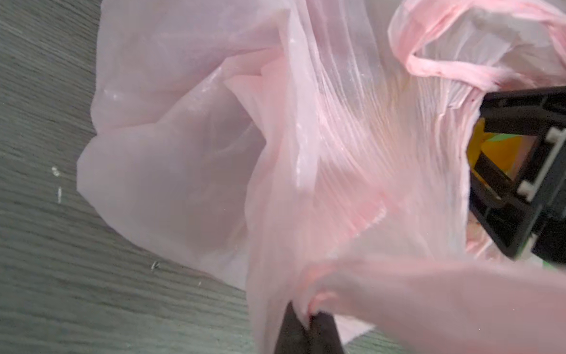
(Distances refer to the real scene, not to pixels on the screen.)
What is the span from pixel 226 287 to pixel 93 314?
0.066m

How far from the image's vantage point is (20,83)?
0.166 meters

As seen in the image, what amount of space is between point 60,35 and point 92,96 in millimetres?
35

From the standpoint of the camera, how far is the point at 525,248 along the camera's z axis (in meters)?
0.122

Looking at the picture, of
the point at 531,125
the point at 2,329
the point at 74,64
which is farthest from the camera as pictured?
the point at 74,64

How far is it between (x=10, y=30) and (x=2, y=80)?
0.026 metres

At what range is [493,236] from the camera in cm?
12.8

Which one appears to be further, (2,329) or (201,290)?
(201,290)

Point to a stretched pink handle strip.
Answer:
[530, 311]

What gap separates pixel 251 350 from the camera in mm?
201

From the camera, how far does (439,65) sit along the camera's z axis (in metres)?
0.128

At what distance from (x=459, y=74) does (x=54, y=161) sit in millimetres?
196

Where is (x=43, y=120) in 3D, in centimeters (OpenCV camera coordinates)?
(-12.0, -2.7, 16.8)

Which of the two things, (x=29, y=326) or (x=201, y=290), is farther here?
(x=201, y=290)

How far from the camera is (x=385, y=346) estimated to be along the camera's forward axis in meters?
0.246

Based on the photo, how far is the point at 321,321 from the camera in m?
0.085

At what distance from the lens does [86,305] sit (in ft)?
0.552

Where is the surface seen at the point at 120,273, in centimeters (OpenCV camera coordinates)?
(-8.1, 4.4, 17.6)
